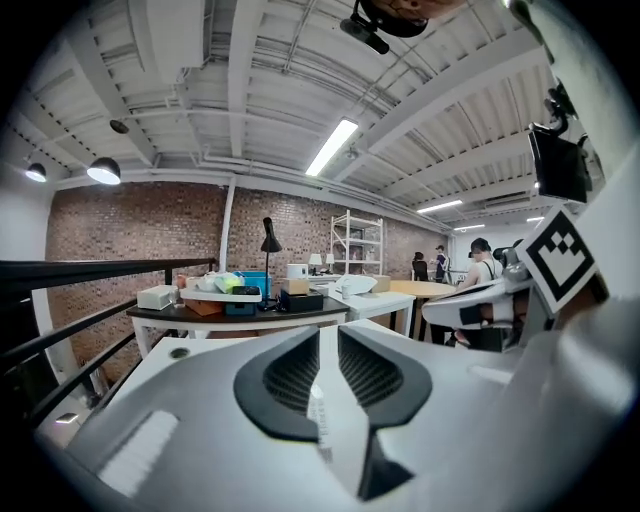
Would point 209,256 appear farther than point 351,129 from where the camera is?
Yes

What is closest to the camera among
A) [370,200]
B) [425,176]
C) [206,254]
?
[206,254]

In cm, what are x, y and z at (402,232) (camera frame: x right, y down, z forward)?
(242.2, -60.2, 428.8)

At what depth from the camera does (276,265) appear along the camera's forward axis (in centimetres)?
274.7

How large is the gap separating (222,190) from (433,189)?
4780 mm

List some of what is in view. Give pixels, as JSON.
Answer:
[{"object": "remote", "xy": [316, 408]}]

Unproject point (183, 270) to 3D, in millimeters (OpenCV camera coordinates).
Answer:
(-2389, 315, 2040)

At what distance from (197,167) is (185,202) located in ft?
2.233

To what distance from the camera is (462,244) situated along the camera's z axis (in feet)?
14.422

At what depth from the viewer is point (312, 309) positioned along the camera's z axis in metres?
0.784

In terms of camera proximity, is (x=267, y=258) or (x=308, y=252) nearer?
(x=267, y=258)

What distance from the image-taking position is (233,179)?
234.8 centimetres

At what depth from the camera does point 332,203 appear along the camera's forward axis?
3336mm

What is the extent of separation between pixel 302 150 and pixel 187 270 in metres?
2.890

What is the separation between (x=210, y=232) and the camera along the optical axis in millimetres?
2286

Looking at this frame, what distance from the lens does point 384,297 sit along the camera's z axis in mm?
1038

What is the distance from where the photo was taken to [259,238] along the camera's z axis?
263.9 cm

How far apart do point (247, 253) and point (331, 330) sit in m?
2.441
